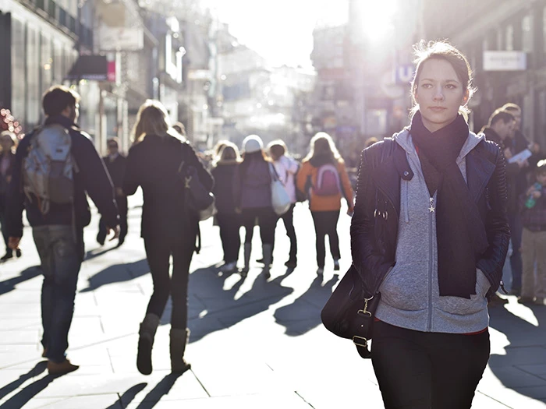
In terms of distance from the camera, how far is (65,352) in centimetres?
617

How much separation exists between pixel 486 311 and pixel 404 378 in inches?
15.5

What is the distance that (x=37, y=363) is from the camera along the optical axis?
6.41 meters

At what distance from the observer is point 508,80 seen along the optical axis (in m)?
35.2

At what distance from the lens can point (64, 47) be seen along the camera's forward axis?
38.6m

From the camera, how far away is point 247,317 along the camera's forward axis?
8.30 meters

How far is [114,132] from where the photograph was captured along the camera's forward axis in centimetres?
5206

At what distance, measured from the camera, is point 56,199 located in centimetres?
620

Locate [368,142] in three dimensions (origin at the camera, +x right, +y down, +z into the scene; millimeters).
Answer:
(1651, -1065, 16281)

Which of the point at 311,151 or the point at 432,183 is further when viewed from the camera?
the point at 311,151

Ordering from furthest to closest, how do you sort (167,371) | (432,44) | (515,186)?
(515,186) → (167,371) → (432,44)

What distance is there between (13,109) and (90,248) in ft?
54.3

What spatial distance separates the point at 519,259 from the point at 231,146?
4.41m

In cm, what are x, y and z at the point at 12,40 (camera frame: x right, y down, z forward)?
(-827, -523, 2995)

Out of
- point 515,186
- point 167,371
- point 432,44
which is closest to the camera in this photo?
point 432,44

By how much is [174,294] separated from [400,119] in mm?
60519

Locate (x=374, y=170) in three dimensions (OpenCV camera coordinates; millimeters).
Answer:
(343, -117, 3199)

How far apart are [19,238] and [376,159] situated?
4.05 meters

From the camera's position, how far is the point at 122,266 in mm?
12375

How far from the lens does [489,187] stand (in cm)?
320

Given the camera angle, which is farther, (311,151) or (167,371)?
(311,151)

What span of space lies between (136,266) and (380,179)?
944cm
